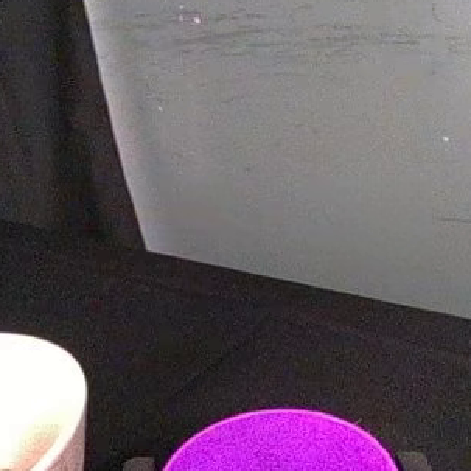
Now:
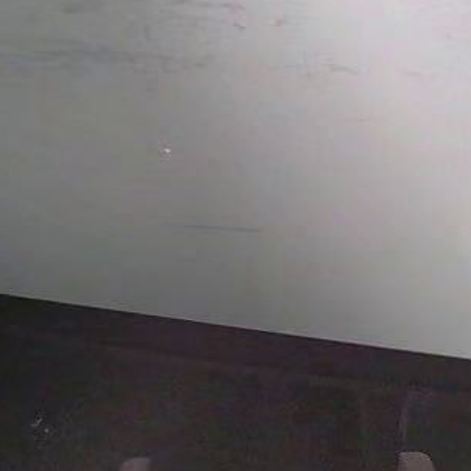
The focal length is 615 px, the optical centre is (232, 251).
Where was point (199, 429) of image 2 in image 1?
out of view
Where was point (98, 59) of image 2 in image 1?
[377, 43]
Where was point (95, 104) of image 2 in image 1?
[370, 91]
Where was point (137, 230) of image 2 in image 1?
[404, 224]
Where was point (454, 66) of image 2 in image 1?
out of view
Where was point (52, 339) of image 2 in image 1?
[354, 332]
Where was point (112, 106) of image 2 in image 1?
[389, 92]
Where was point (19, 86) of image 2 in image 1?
[292, 74]
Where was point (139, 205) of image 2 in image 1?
[409, 197]
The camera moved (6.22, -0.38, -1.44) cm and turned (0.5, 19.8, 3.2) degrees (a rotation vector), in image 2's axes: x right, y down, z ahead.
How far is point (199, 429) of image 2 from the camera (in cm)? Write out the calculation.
In image 1: out of view, so can't triangulate
Estimated depth ≈ 31.7 cm
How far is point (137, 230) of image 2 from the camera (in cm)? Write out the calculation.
In image 1: (404, 224)
Lens distortion: small
Corrected for the turn = (404, 224) rotated by (-0.5, -19.8, -3.2) degrees = (186, 227)
Parallax in x = 186 − 137 = 49 px
Pixels from centre = 186 − 232 = -46 px
Depth = (focal length × move right − pixels from centre × move ahead) ÷ parallax = (615 × 6.22 − (-46) × (-1.44)) ÷ 49 = (3825.3 − 66.24) ÷ 49 = 3759.06 ÷ 49 = 76.7 cm
